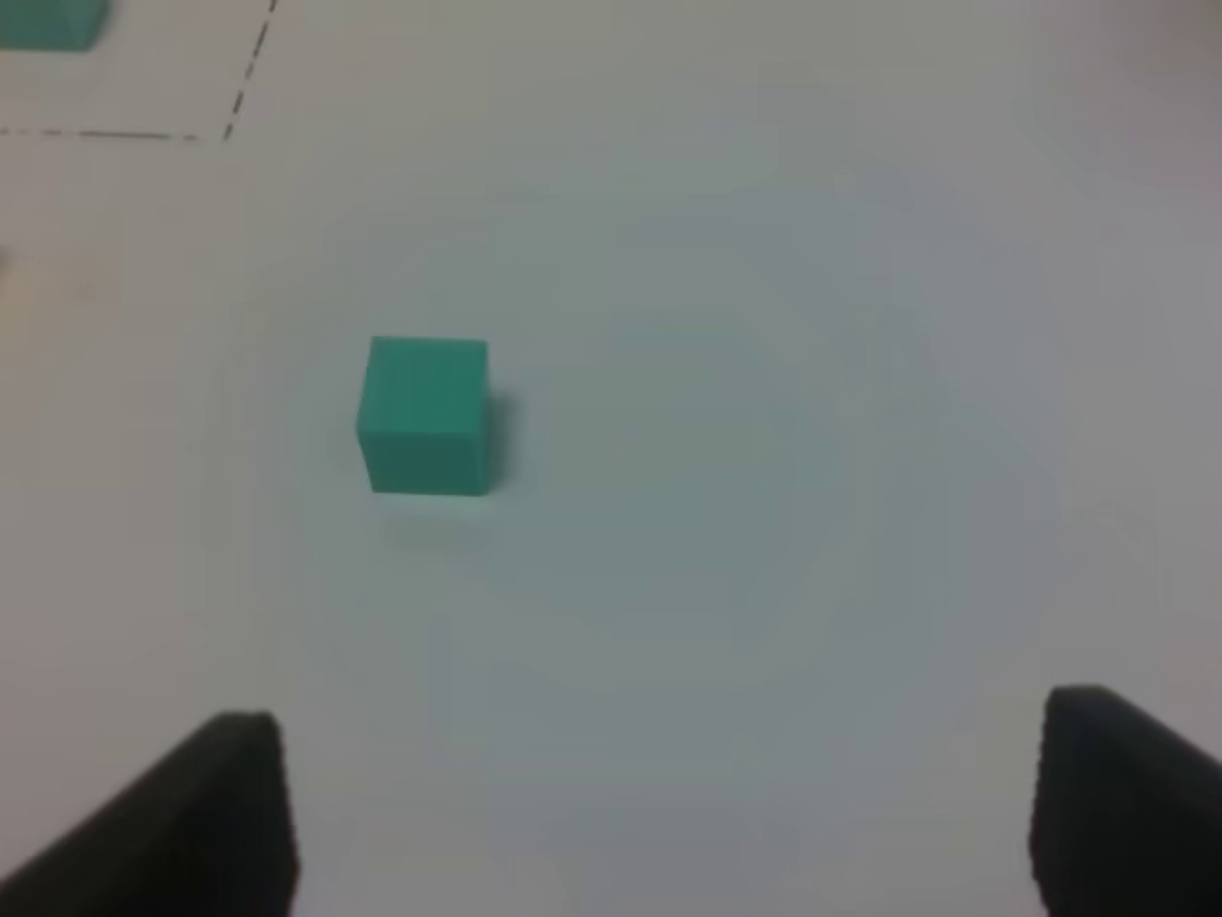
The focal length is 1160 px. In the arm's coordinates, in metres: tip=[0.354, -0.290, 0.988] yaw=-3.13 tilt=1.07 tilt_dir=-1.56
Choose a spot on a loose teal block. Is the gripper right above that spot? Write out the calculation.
Loose teal block: pixel (426, 415)
Spot straight below the gripper: below the image
Gap right in the image ~ -0.055 m
Gap up in the image ~ 0.196 m
Image right, in the arm's axes = (cos(yaw), sin(yaw)) = (cos(-3.13), sin(-3.13)) = (-1.000, -0.012)
Image up, in the arm's axes = (-sin(yaw), cos(yaw)) = (0.012, -1.000)
Move = gap right * image right + gap up * image up = -0.055 * (-1.000, -0.012) + 0.196 * (0.012, -1.000) = (0.057, -0.195) m
New position = tip + move = (0.354, -0.290) + (0.057, -0.195) = (0.411, -0.485) m
Length of the move = sqrt(0.057**2 + (-0.195)**2) = 0.203 m
Lined up (within 0.02 m)? 0.203 >= 0.02, so no
